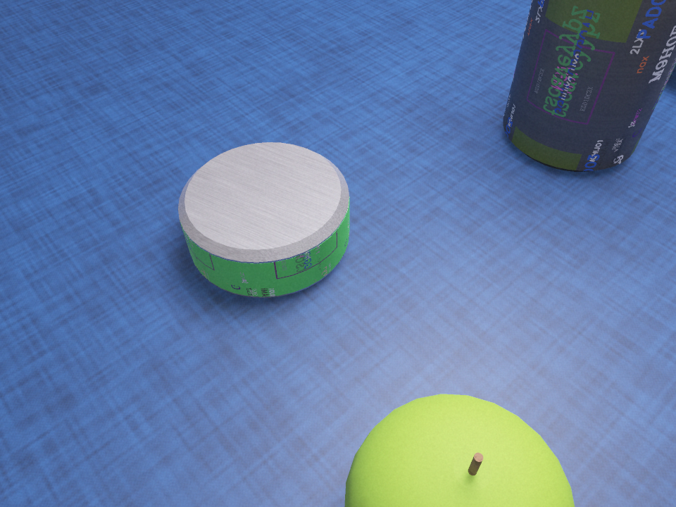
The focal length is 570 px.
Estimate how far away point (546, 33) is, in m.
0.29
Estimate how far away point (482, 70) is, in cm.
41.3
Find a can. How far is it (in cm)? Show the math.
Location: (265, 219)
Endpoints: (179, 220), (348, 220)
Span in the image = 348 − 179 = 169 px
True span ≈ 8.1 cm
Distance from the camera = focal length × true span ÷ span in the image = 570 × 8.1 ÷ 169 = 27.3 cm
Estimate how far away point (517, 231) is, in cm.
30.9
